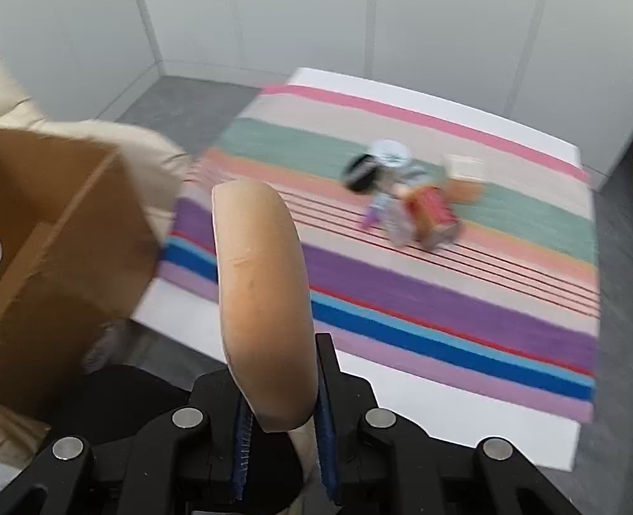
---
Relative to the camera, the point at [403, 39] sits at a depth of 101.7cm.
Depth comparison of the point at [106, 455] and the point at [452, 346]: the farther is the point at [452, 346].
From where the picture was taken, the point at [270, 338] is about 7.2cm away.
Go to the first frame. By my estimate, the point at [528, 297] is 43.5cm from the camera.
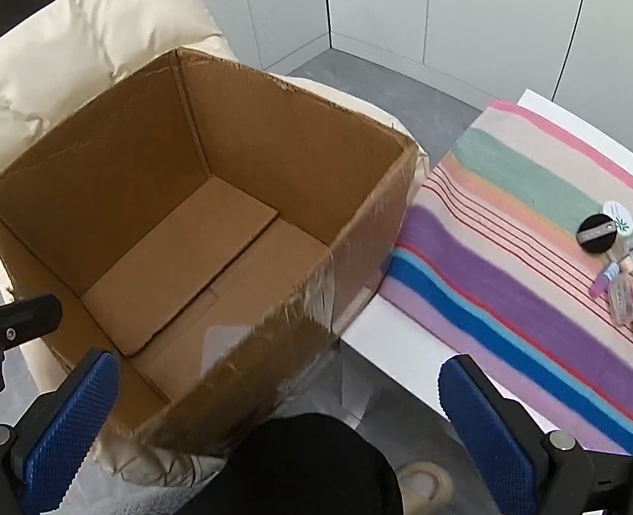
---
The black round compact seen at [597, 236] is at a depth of 38.7cm.
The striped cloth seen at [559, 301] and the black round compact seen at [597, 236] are 10.2cm apart.
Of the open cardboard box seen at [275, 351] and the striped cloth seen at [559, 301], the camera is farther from the striped cloth.
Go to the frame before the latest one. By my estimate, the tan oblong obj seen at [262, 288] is 7.3cm from the camera.
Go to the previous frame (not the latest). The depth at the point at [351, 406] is 8.6cm.
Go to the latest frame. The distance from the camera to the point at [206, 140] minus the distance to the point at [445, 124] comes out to -69.3cm.
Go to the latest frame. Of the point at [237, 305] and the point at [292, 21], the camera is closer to the point at [237, 305].
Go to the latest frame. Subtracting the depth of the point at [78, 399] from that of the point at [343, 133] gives 24.1cm.
